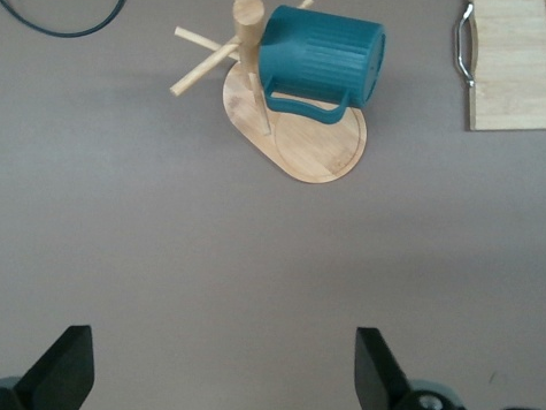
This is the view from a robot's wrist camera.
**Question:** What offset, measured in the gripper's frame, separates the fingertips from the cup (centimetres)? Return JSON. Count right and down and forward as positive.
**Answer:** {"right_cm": 6.9, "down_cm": -15.2, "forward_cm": 22.6}

